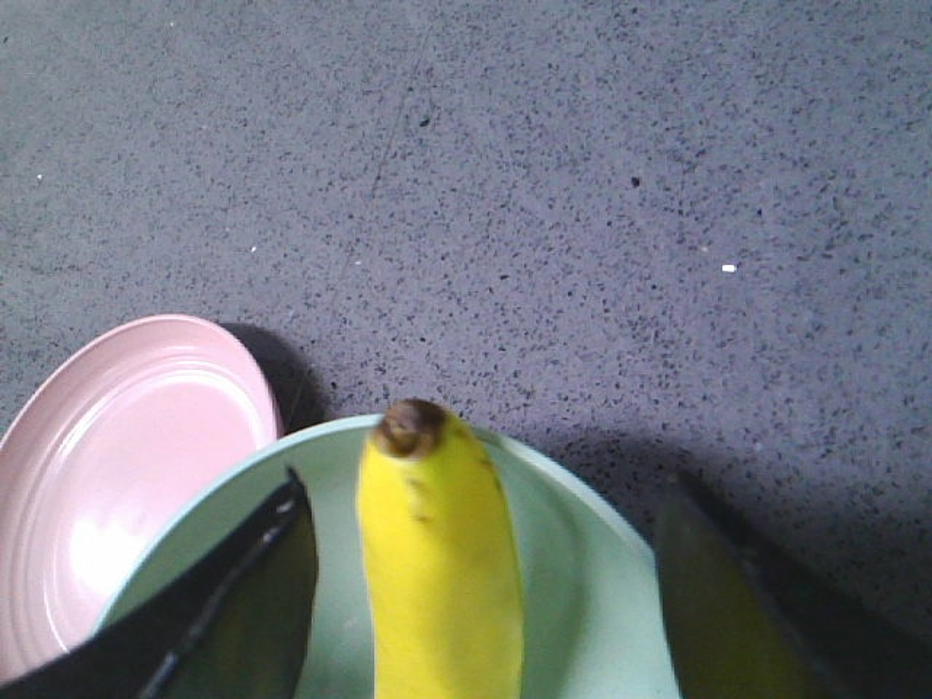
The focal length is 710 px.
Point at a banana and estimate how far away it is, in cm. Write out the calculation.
Location: (431, 508)
Opposite edges: (363, 558), (515, 543)
Apparent size = sqrt((515 - 363)**2 + (558 - 543)**2) = 153 px
Real size ~ 3.9 cm
Distance = focal length * real size / apparent size = 710 * 3.9 / 153 = 18.1 cm
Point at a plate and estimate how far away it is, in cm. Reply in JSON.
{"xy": [163, 404], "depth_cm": 36.9}
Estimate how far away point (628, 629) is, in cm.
19.0
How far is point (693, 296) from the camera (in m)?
0.282
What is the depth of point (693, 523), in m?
0.093
